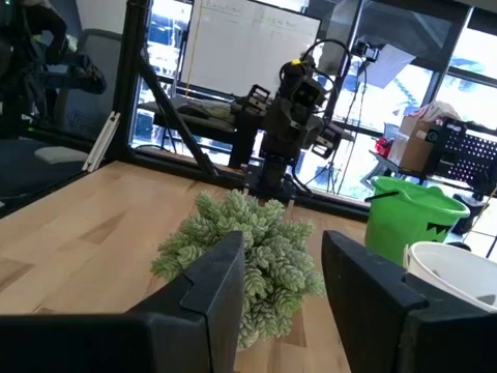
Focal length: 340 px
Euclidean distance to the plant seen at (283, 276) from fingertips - 17 cm
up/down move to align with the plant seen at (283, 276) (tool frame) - 11 cm down
